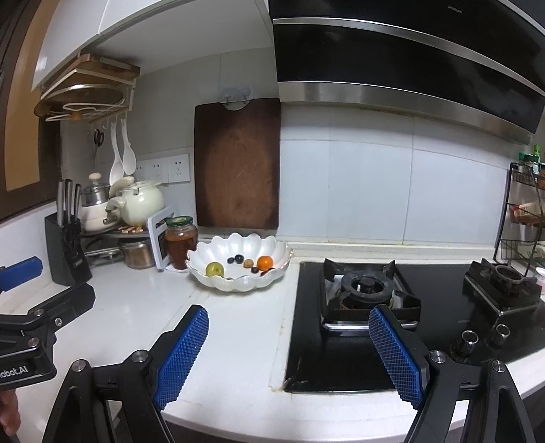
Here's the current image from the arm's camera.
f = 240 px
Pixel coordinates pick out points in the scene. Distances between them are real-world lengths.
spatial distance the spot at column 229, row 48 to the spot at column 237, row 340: 777 mm
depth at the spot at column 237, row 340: 401 mm
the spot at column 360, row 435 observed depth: 197 mm
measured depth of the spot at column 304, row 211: 725 mm
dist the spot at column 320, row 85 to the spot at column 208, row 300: 581 mm
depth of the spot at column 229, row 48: 589 mm
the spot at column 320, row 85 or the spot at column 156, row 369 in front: The spot at column 156, row 369
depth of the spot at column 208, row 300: 527 mm
